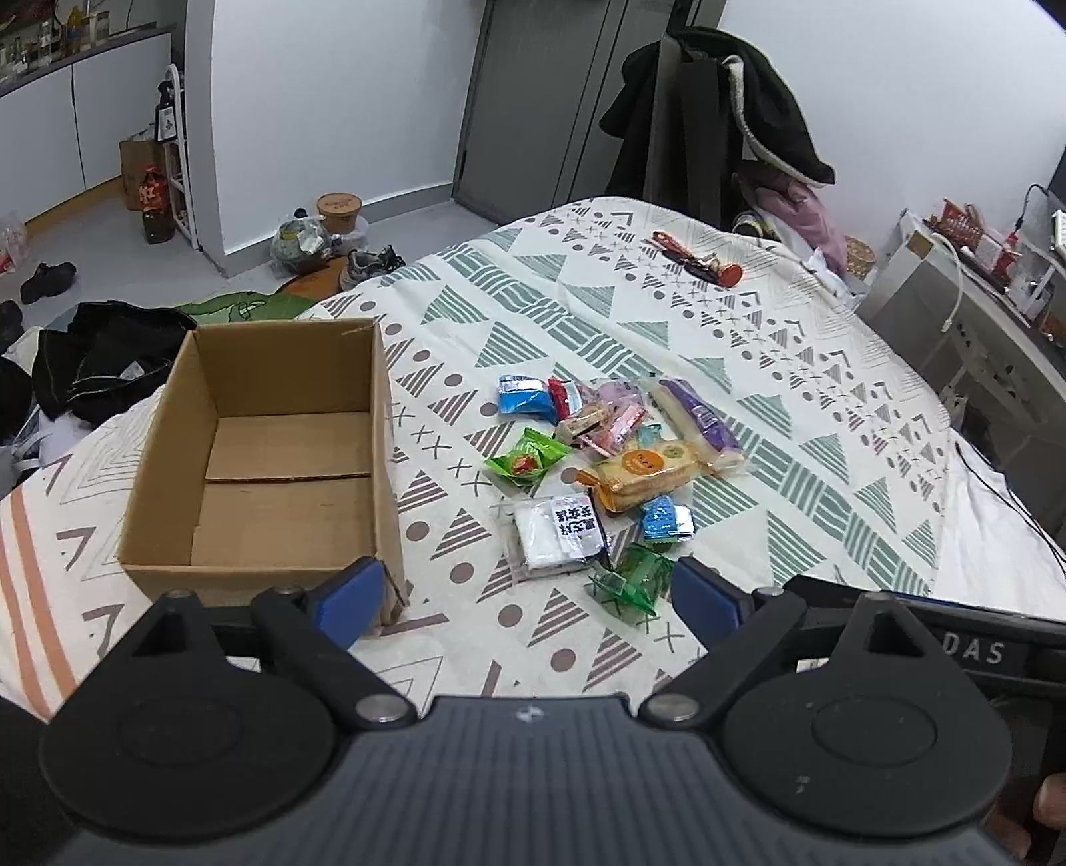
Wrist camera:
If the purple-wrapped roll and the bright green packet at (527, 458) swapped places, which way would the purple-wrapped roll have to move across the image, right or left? left
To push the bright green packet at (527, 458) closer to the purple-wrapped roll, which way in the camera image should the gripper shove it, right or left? right
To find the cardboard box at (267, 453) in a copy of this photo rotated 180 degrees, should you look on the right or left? right
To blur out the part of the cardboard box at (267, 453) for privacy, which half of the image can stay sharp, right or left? right
